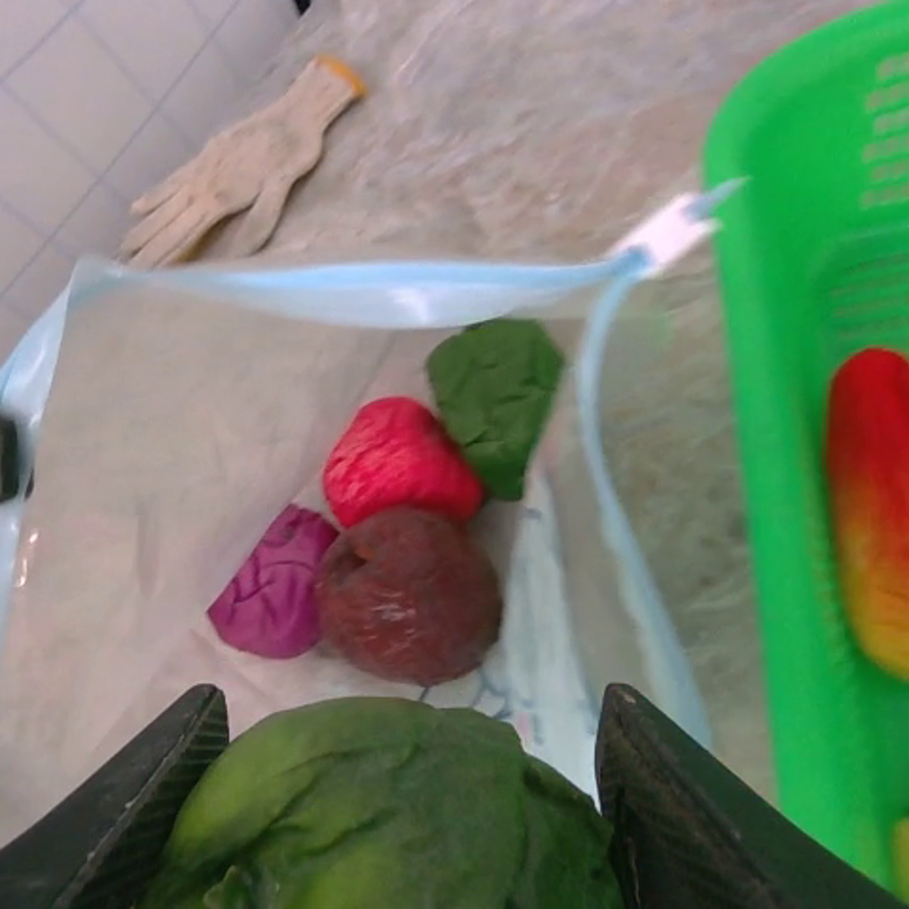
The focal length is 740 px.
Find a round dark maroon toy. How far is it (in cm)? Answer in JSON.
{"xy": [406, 591], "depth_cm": 29.6}
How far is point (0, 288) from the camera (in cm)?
62.3
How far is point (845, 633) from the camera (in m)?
0.256
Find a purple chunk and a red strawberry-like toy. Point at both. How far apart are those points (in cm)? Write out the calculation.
Purple chunk: pixel (271, 584), depth ≈ 33.4 cm
Red strawberry-like toy: pixel (394, 461), depth ≈ 33.2 cm
Difference in the image plane ≈ 7.8 cm
Depth difference = 33.4 − 33.2 = 0.2 cm
Total distance = √(difference in the image plane² + depth difference²) = √(7.8² + 0.2²) = 7.8 cm
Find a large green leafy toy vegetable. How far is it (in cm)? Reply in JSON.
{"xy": [372, 815], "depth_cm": 6.5}
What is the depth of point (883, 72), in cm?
29.3
